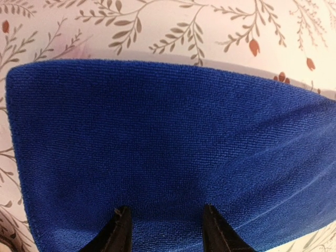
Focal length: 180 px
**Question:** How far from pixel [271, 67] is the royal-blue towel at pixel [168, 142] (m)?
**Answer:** 0.08 m

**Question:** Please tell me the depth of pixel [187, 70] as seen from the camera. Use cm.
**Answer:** 8 cm

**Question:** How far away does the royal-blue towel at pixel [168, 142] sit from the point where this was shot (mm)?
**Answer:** 88 mm

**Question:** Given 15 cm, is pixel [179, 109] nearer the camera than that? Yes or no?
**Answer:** Yes

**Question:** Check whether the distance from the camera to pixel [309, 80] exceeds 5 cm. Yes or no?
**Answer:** Yes

